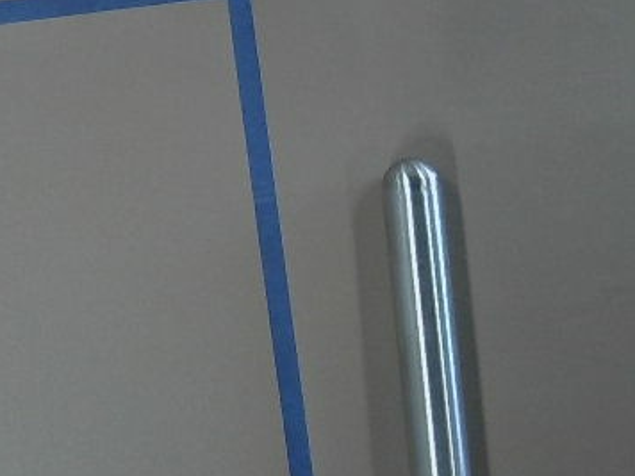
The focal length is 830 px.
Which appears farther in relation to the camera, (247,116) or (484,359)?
(484,359)

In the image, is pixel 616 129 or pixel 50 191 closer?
pixel 50 191

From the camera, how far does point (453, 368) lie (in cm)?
36.5

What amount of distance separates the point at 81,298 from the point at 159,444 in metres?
0.072

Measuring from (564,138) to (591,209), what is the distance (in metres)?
0.033

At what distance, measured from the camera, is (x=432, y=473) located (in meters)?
0.370

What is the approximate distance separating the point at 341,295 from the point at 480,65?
0.116m

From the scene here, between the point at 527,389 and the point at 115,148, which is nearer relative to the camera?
the point at 115,148

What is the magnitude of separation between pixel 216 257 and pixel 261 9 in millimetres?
108

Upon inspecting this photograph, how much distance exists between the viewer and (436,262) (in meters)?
0.359

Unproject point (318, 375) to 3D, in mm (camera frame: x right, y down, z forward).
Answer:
(0, 59, 367)

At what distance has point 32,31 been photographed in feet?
1.098

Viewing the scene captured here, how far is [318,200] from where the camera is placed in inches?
14.11

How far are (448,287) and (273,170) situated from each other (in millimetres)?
89

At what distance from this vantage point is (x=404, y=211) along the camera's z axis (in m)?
0.358

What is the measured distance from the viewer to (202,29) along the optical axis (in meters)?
0.344

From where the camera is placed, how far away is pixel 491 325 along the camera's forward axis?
0.374 meters

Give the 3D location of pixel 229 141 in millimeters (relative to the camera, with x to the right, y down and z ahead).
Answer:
(-38, -41, 351)

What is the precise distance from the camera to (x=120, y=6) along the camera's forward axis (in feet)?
1.110

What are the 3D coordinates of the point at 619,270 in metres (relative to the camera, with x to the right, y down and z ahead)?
(0.131, 0.013, 0.379)

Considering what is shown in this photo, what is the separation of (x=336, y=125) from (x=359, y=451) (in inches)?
5.60
